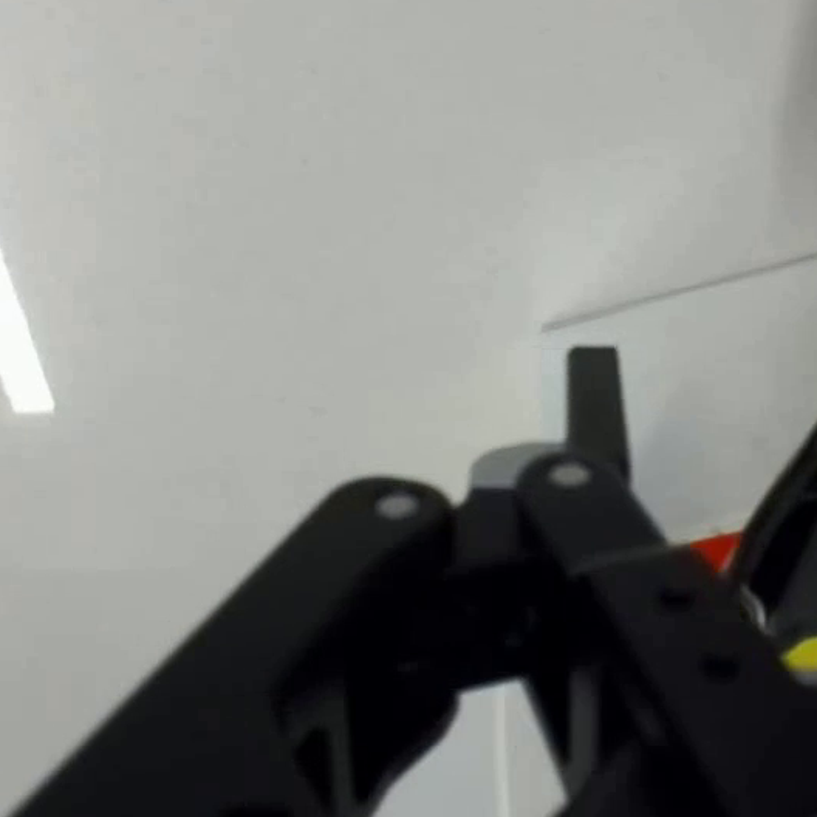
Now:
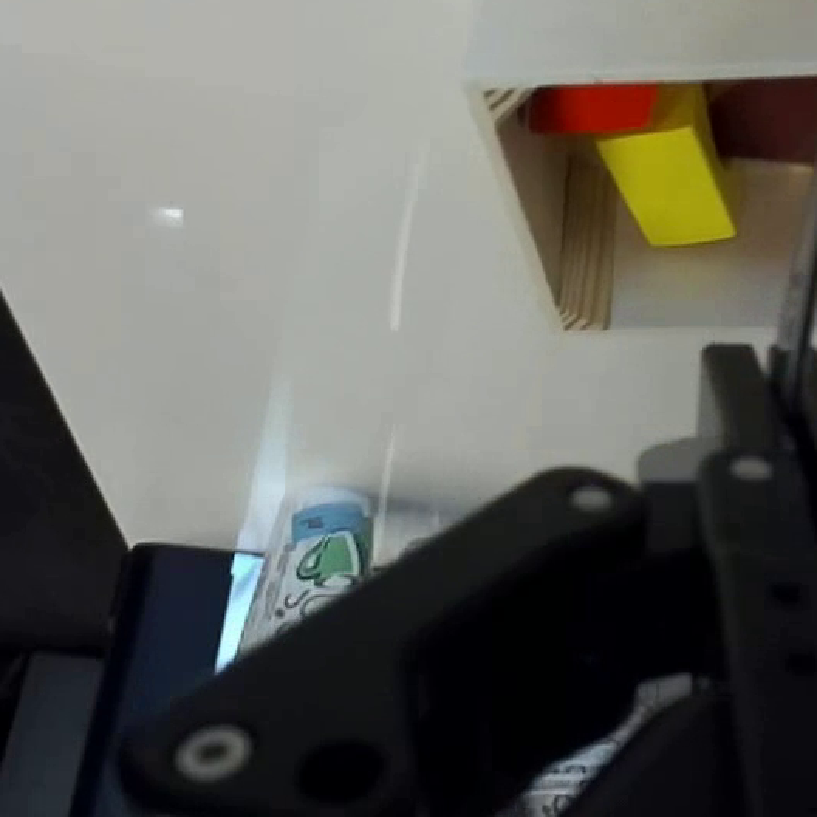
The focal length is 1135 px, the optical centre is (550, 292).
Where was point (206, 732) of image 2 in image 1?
on the gripper
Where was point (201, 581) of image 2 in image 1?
out of view
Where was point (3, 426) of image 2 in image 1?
out of view
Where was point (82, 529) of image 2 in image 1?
out of view
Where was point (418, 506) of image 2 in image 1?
out of view
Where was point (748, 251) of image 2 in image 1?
out of view
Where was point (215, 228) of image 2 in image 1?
hidden
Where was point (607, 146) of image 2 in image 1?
hidden
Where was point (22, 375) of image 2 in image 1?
out of view
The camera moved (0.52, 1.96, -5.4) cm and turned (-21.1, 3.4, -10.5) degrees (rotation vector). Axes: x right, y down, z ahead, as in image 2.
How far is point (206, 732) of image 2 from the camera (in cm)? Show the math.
Same point in image 1: it moves with the camera, so can't triangulate
Depth by eye ≈ 8.7 cm
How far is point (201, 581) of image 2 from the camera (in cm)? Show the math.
Same point in image 1: out of view, so can't triangulate
Depth by eye ≈ 91.1 cm
